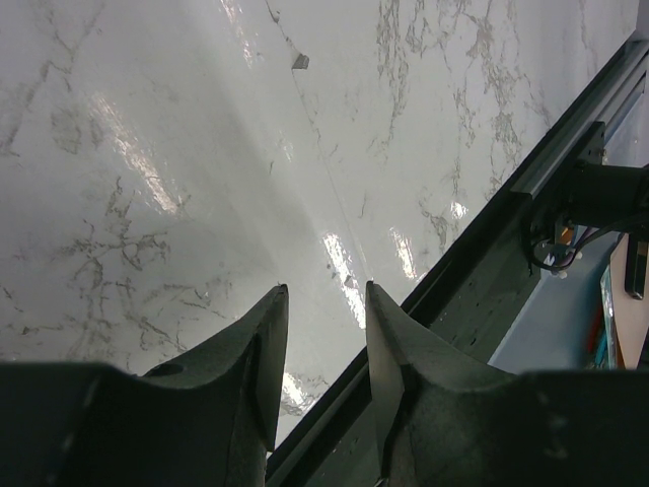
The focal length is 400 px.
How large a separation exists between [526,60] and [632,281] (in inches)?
23.31

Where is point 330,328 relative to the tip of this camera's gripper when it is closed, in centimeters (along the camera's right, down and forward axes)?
(0.2, 2.5, 5.7)

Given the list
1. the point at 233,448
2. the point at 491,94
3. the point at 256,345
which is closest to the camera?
the point at 233,448

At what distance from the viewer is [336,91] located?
17.3 centimetres

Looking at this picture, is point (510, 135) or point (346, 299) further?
point (510, 135)

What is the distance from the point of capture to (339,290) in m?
0.205

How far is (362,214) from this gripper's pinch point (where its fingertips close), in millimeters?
67

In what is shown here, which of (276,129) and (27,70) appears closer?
(27,70)

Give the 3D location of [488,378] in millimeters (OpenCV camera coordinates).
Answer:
(26, 22, 64)

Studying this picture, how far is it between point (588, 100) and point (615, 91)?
0.066m

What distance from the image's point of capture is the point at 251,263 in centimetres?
16.3

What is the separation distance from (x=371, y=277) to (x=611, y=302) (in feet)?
2.003

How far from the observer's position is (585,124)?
423mm

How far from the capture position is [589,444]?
0.099 ft

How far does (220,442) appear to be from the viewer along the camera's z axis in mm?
60

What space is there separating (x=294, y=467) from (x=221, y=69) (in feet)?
0.673

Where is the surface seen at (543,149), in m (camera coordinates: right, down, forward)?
(0.206, -0.092, 0.381)

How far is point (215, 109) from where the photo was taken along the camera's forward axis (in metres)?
0.137

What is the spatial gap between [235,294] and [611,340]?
0.708 m

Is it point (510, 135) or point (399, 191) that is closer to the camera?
point (399, 191)

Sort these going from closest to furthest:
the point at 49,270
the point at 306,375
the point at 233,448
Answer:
the point at 233,448
the point at 49,270
the point at 306,375

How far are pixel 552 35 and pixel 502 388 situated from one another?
0.368m

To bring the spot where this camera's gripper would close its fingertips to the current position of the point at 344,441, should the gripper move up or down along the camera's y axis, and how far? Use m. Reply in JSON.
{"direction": "down", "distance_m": 0.100}

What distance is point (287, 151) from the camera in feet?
0.534

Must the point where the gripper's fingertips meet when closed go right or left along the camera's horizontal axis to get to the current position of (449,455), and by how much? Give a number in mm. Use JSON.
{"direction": "right", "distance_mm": 18}

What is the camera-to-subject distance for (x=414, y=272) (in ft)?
0.825

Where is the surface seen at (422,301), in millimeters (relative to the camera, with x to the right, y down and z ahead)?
(66, 40, 283)
